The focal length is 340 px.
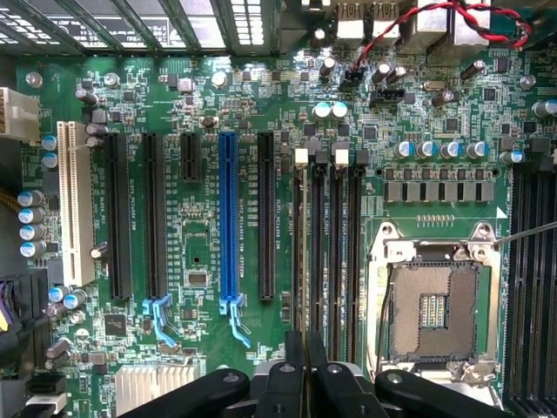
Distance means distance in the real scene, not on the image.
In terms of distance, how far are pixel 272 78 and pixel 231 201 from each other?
0.072 m

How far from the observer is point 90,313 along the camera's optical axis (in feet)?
0.640

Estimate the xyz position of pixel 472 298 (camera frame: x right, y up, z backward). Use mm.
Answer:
(113, -49, -197)

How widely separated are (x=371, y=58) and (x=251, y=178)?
9.4 centimetres

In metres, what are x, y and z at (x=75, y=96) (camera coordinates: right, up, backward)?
(-0.111, 0.064, -0.187)

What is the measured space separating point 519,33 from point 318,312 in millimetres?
190

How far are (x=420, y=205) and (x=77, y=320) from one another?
20.6 cm

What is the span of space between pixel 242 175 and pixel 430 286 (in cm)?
12.5

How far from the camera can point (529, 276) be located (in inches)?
7.75

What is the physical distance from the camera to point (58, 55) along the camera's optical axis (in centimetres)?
18.4

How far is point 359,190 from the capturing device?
191 millimetres

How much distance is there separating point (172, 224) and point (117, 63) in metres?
0.093

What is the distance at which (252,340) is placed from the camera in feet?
0.650

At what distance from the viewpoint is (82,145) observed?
0.178 m

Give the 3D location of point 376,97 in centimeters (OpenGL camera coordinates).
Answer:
(5.3, 6.3, -18.4)

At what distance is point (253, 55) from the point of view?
187 millimetres

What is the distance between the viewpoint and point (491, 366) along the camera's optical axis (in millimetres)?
199

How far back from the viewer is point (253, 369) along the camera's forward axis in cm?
20.0
